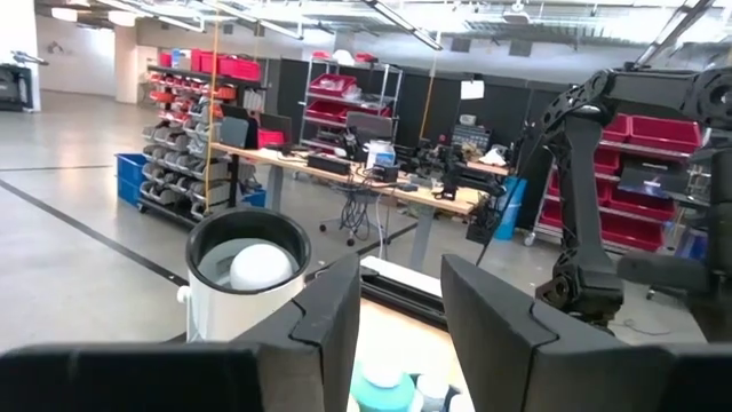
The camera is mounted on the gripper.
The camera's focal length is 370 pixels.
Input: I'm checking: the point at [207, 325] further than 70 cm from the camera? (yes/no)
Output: No.
